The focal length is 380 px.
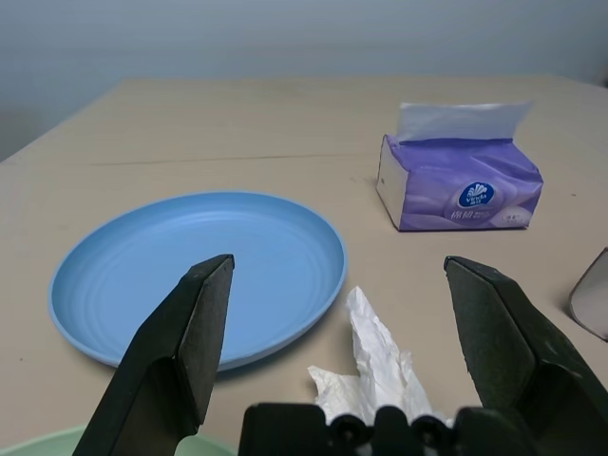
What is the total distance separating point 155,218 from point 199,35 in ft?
3.052

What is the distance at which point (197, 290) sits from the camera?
95 millimetres

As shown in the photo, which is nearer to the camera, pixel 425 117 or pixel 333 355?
pixel 333 355

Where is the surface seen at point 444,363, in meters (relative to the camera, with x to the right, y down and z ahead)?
(0.077, 0.074, 0.207)

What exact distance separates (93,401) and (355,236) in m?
0.217

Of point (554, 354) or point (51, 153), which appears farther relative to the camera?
point (51, 153)

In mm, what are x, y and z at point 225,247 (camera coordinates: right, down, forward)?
(-63, 14, 293)

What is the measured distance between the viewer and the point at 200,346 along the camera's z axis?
0.295 ft

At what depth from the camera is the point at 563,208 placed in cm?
36.4

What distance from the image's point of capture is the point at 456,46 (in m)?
1.150

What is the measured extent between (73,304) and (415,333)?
20.7cm

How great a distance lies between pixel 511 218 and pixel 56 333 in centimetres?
34.9

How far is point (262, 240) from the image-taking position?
0.297 m

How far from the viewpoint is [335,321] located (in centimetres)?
23.4

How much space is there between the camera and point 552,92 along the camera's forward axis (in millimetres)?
852

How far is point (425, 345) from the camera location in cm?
21.8

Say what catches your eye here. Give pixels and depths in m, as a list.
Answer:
- crumpled tissue (375, 366): 0.164 m

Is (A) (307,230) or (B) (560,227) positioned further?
(B) (560,227)
